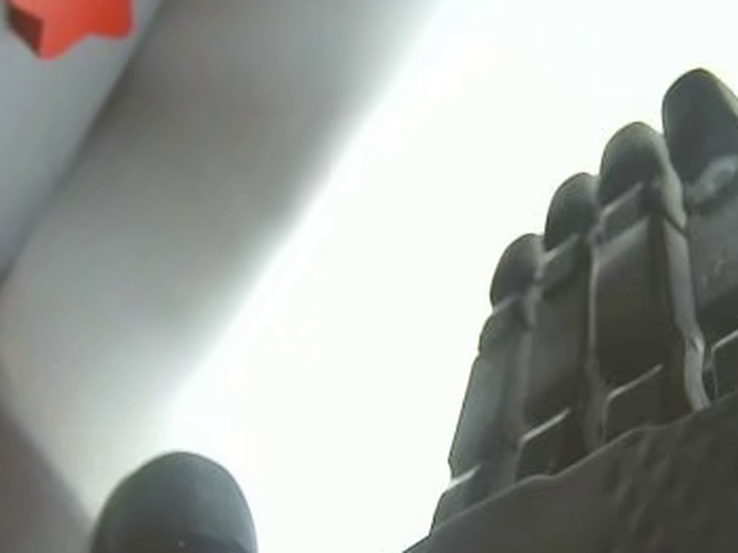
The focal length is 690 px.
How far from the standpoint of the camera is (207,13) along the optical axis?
35.6cm

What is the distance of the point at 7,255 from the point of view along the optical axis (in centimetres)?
42.4

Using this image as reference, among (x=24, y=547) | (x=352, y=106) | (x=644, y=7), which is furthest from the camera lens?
(x=24, y=547)

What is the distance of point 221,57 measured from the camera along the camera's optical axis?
363 mm

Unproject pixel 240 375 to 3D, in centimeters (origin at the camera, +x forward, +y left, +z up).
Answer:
(41.7, 7.2, -5.8)

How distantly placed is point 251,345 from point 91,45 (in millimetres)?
162

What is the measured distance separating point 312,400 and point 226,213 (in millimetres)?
111

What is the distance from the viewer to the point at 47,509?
47.1cm

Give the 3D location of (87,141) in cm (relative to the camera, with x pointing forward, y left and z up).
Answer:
(39.8, 13.9, 6.6)

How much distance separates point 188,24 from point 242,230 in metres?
0.099

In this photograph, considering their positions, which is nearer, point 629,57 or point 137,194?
point 629,57

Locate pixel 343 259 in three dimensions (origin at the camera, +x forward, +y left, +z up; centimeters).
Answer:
(37.8, 1.2, 0.8)

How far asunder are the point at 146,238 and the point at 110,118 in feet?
0.203

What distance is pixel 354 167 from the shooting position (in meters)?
0.361

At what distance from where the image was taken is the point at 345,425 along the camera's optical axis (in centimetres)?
40.0

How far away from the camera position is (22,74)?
331 millimetres

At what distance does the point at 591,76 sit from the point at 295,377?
225 millimetres

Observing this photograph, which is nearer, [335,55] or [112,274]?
[335,55]

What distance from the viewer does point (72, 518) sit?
0.467m

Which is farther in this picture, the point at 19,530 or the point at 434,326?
the point at 19,530

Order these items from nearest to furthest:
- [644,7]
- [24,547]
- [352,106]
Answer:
[644,7], [352,106], [24,547]

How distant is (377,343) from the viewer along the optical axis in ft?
1.253

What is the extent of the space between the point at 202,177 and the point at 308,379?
0.119 m
